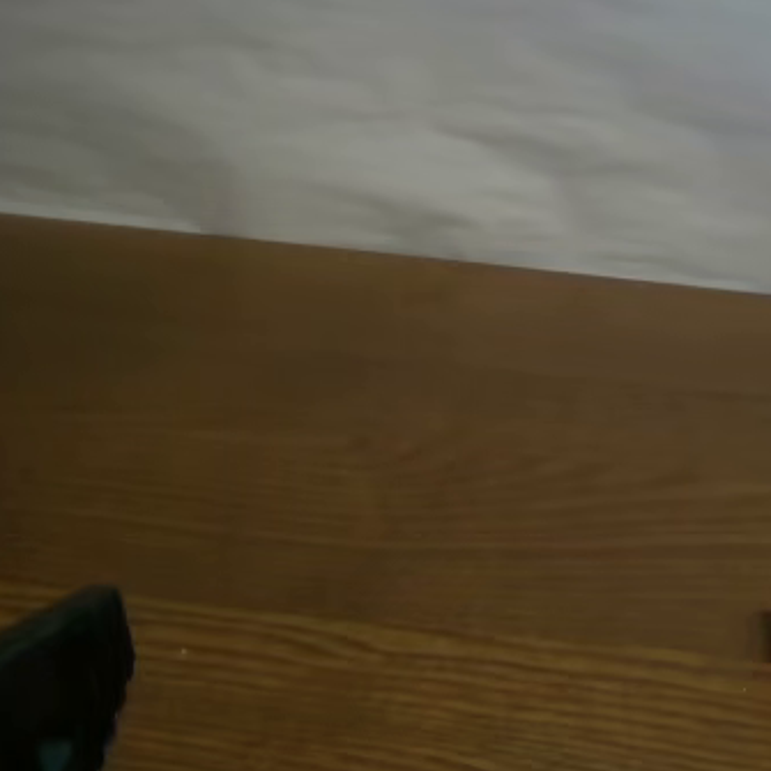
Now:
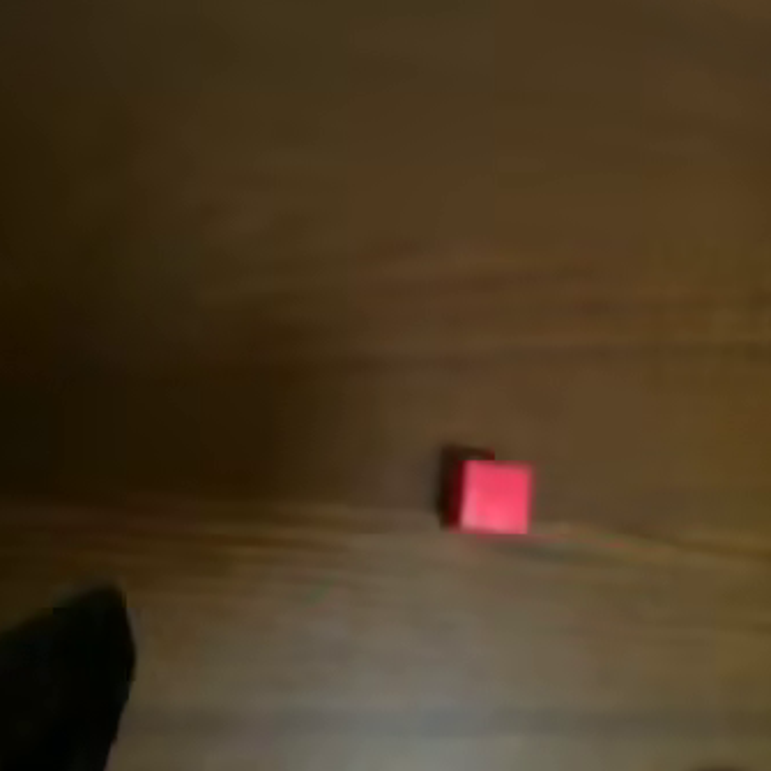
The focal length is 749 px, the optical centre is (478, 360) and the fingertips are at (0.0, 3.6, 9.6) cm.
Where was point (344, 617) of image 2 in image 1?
[710, 745]
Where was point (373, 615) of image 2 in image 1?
[740, 745]
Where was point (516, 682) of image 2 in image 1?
out of view
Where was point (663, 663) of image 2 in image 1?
out of view
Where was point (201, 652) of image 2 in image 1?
[571, 765]
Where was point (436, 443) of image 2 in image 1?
[756, 609]
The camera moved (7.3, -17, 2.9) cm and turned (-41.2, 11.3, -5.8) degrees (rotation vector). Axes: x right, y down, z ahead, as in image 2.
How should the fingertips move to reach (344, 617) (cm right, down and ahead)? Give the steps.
Same point in image 1: (710, 745)
Lens distortion: small
Corrected for the turn = (710, 745) rotated by (41.2, -11.3, 5.8) degrees = (528, 181)
Parallax in y = 181 - 617 = -436 px
Pixels from centre = 181 - 360 = -179 px
Depth = (focal length × move down - pixels from centre × move ahead) / parallax = (749 × (-17) - (-179) × 2.9) / (-436) = (-12733 - (-519.1)) / (-436) = -12213.9 / (-436) = 28.0 cm
Right of the camera = (x - centre x) × depth / focal length = (344 - 478) × 28.0 / 749 = -5.0 cm
Down from the camera = (y - centre y) × depth / focal length = (617 - 360) × 28.0 / 749 = 9.6 cm
From the fingertips = (right, down, depth) - fingertips = (-5.0, 9.6, 28.0) - (0.0, 3.6, 9.6) = (-5.0, 6.0, 18.4) cm
Between the fingers? no
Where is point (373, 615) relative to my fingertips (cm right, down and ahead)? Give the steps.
Same point in image 1: (740, 745)
Lens distortion: small
Corrected for the turn = (740, 745) rotated by (41.2, -11.3, 5.8) degrees = (554, 183)
Parallax in y = 183 - 615 = -432 px
Pixels from centre = 183 - 360 = -177 px
Depth = (focal length × move down - pixels from centre × move ahead) / parallax = (749 × (-17) - (-177) × 2.9) / (-432) = (-12733 - (-513.3)) / (-432) = -12219.7 / (-432) = 28.3 cm
Right of the camera = (x - centre x) × depth / focal length = (373 - 478) × 28.3 / 749 = -4.0 cm
Down from the camera = (y - centre y) × depth / focal length = (615 - 360) × 28.3 / 749 = 9.6 cm
From the fingertips = (right, down, depth) - fingertips = (-4.0, 9.6, 28.3) - (0.0, 3.6, 9.6) = (-4.0, 6.0, 18.7) cm
Between the fingers? no
